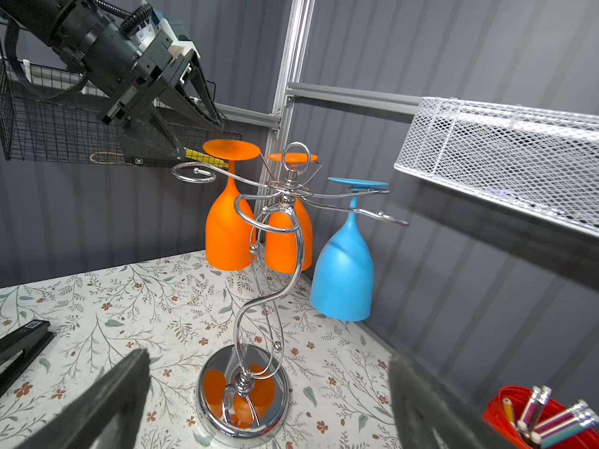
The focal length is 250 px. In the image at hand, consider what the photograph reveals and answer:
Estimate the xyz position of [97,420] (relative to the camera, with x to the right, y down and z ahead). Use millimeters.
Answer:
(-52, 47, 59)

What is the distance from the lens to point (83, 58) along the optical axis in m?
0.20

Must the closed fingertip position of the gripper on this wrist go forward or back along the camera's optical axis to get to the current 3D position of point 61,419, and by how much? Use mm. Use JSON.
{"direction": "back", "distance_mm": 39}

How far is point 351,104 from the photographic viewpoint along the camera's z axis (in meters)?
0.59

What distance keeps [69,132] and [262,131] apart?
468 mm

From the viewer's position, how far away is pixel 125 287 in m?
0.51

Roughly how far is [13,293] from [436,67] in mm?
895

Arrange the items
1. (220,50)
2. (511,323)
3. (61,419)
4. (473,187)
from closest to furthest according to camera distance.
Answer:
(61,419) → (473,187) → (511,323) → (220,50)

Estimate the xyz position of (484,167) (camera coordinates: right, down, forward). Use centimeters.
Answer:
(24.0, -7.0, 36.2)

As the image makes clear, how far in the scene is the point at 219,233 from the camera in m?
0.35

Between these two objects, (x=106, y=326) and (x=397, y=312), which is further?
(x=397, y=312)

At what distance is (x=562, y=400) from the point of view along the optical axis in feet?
1.44

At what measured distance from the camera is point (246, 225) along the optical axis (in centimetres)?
35.5

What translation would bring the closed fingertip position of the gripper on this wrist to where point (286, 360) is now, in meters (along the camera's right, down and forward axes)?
(-0.014, 0.191, 0.384)

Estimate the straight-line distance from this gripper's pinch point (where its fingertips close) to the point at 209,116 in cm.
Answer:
25.1

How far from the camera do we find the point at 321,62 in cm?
67.0

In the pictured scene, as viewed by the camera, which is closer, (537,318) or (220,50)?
(537,318)

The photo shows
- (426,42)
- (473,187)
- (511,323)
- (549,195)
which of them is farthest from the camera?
(426,42)

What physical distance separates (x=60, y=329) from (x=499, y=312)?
75.5cm

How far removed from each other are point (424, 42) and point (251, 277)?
609 mm

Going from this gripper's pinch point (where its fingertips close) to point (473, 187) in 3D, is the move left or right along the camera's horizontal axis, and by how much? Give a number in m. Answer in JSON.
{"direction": "right", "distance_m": 0.245}

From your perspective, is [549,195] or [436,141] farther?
[436,141]

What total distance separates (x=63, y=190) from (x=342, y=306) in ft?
1.91

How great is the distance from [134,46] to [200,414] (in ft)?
1.42

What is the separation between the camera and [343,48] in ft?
2.04

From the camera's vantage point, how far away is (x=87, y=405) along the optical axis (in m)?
0.06

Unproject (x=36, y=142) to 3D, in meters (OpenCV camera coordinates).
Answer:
(-0.490, -0.144, 0.410)
